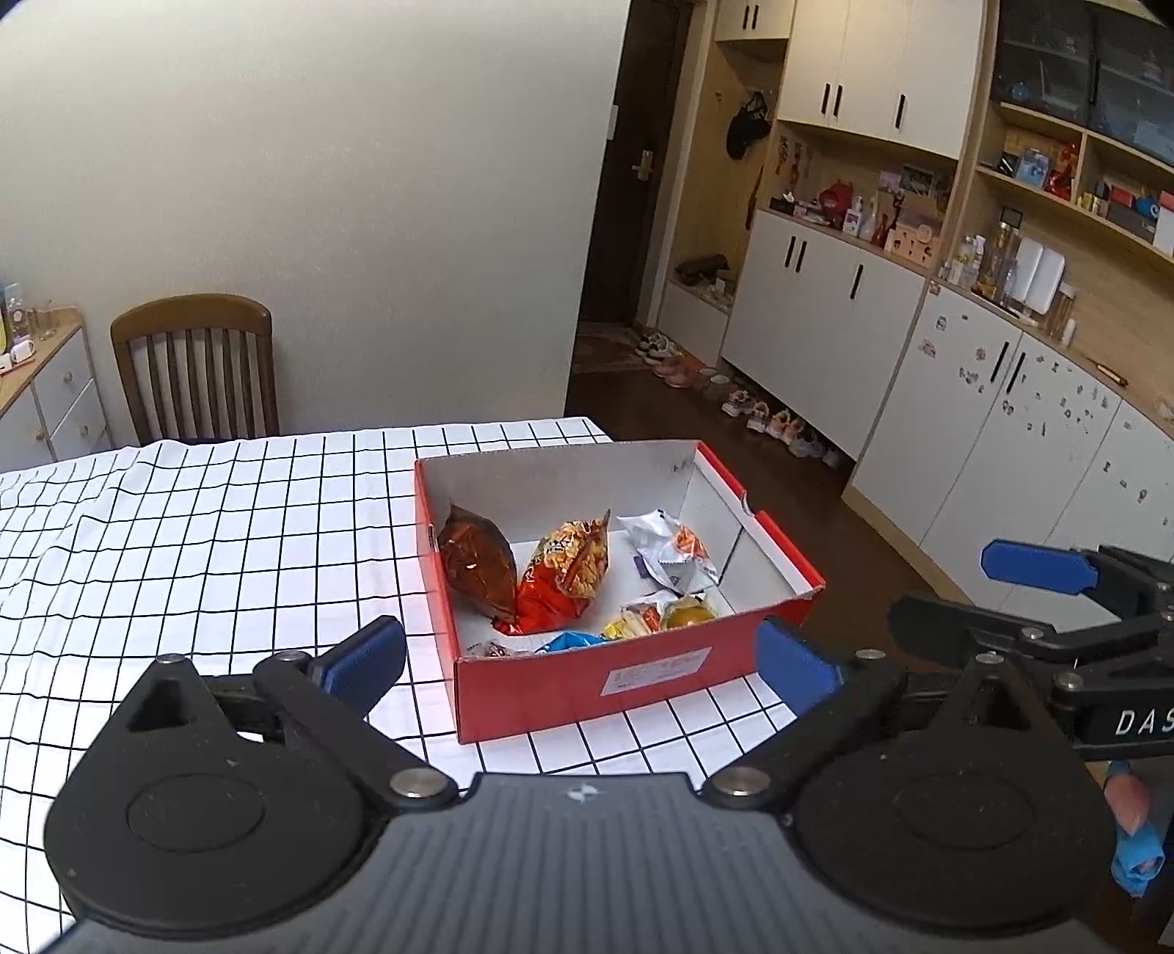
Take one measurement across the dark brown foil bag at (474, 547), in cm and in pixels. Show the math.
Actual size ≈ 9.3 cm
Edges: (463, 508), (494, 619)
Size in the image = √((494 − 463)² + (619 − 508)²) = 115 px
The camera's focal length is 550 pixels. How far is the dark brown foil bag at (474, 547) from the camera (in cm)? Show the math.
Distance = focal length × actual size / size in the image = 550 × 9.3 / 115 = 44.5 cm
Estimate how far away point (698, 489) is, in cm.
53.9
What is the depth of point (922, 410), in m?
1.650
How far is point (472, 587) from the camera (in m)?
0.417
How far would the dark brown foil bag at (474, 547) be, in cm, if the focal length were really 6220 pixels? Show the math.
Distance = focal length × actual size / size in the image = 6220 × 9.3 / 115 = 503.0 cm
